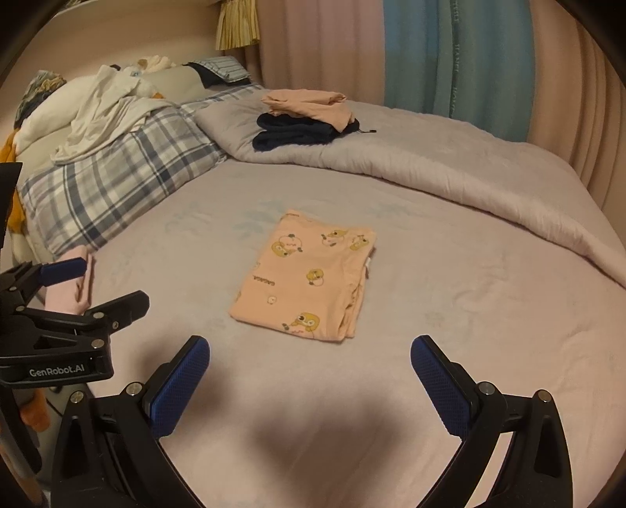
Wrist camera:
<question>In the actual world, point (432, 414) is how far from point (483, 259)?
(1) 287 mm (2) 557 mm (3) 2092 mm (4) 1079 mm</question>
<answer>(1)</answer>
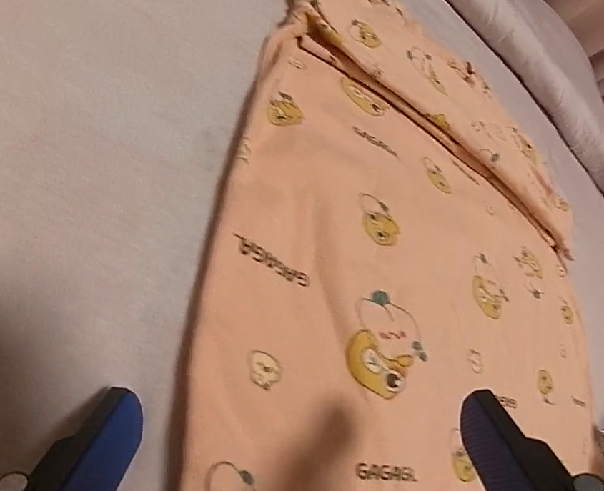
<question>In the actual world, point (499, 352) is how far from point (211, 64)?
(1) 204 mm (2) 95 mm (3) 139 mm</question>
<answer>(1)</answer>
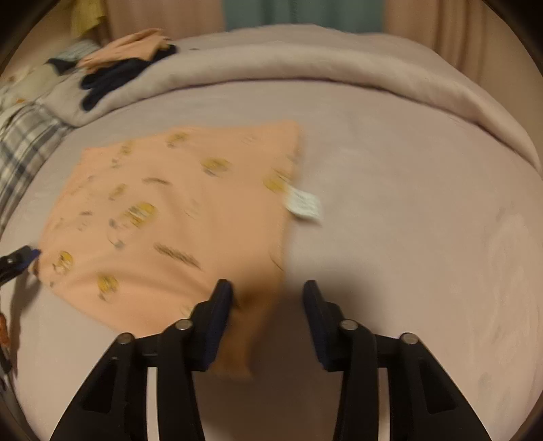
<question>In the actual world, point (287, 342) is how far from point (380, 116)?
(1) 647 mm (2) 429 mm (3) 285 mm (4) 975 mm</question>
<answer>(3)</answer>
